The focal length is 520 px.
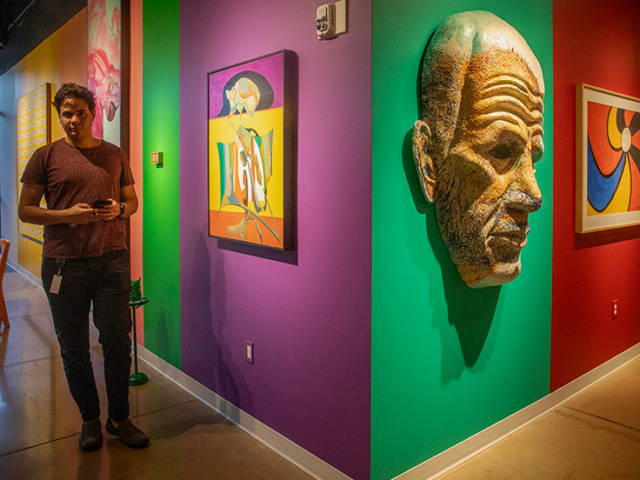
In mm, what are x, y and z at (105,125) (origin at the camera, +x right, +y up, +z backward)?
(-1719, 918, -4183)

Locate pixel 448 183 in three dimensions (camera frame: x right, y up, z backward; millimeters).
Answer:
(527, 234, -2107)

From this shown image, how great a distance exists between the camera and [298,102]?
2229 millimetres

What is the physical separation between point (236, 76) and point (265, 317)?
118cm

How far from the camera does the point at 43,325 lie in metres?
4.75

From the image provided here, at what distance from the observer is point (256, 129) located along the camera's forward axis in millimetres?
2411

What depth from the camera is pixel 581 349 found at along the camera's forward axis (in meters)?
3.19

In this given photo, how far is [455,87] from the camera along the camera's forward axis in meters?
2.02

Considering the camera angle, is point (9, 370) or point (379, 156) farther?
point (9, 370)

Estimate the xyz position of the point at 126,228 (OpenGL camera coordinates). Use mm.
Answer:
(-1460, 89, -3928)

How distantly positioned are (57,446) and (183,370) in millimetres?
852

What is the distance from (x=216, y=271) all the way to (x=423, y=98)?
1.46 metres

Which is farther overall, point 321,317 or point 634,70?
point 634,70

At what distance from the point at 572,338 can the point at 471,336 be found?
1.11 metres

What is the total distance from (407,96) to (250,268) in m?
1.14

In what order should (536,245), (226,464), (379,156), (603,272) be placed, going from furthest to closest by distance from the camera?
1. (603,272)
2. (536,245)
3. (226,464)
4. (379,156)

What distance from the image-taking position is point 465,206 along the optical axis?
7.06 feet

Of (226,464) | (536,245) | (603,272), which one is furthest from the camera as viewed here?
(603,272)

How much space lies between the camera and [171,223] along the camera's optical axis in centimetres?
332

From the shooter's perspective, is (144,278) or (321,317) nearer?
(321,317)

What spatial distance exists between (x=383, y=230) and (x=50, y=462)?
1830 mm

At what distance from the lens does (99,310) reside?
2.46m

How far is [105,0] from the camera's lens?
416 cm
